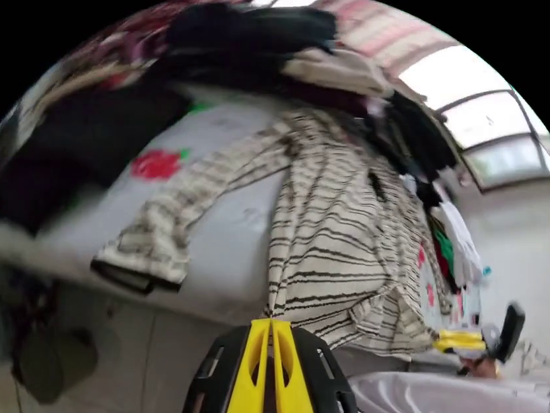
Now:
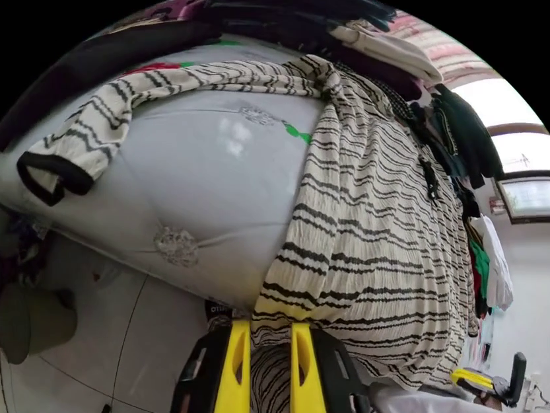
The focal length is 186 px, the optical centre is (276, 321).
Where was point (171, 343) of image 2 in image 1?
[188, 361]
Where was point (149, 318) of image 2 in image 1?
[165, 343]
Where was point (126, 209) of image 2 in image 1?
[194, 295]
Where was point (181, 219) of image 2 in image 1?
[228, 299]
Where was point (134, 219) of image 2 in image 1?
[200, 299]
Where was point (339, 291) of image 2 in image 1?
[310, 318]
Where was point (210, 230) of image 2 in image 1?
[243, 302]
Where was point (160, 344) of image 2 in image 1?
[178, 364]
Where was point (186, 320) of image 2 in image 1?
[198, 339]
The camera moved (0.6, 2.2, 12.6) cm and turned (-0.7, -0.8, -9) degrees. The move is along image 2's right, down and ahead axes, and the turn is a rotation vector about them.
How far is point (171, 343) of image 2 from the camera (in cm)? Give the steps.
Same point in image 1: (188, 361)
Lens distortion: too large to triangulate
Depth by eye ≈ 71.9 cm
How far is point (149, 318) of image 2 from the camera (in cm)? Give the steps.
Same point in image 1: (165, 343)
Lens distortion: too large to triangulate
Depth by eye ≈ 68.5 cm
